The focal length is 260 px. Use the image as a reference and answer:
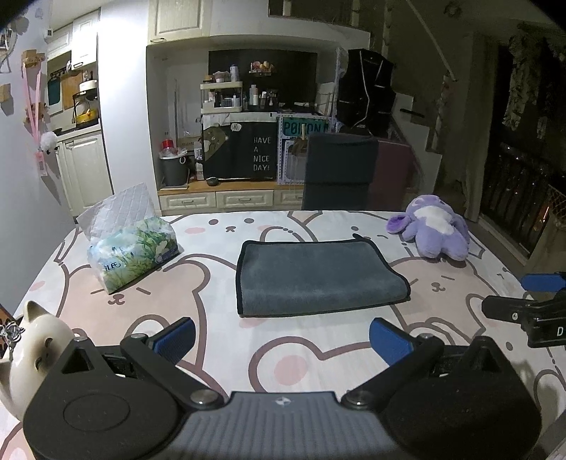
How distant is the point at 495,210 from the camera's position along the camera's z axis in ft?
7.18

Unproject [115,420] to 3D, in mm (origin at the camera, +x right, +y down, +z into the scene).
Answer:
(-38, 37, 43)

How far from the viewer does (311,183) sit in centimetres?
125.4

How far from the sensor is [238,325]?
1.261 feet

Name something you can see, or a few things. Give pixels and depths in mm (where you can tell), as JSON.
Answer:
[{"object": "dark chair", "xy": [339, 173], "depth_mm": 1248}, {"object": "table", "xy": [219, 339], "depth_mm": 361}, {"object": "purple plush toy", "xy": [433, 231], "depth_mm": 528}, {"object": "tissue pack", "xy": [132, 253], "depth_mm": 412}, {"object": "cat-shaped ceramic jar", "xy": [33, 350]}, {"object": "towel", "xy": [318, 277], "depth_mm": 460}]

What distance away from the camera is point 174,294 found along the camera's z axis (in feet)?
1.40

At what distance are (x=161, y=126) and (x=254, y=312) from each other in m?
2.16

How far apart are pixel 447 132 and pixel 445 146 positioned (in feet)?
0.55

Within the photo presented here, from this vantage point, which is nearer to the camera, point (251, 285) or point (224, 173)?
point (251, 285)

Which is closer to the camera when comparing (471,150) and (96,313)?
(96,313)

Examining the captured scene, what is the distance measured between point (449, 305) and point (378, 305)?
15.4 cm

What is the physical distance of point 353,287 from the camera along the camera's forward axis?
43.3cm

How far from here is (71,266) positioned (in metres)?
0.46

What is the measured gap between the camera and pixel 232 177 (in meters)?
2.10

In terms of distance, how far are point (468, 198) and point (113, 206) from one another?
317.7 cm

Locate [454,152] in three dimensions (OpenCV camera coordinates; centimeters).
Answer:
(199.8, -123.6, 240.2)

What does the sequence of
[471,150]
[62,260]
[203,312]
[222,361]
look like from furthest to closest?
[471,150], [62,260], [203,312], [222,361]

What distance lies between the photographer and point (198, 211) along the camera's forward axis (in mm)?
2150
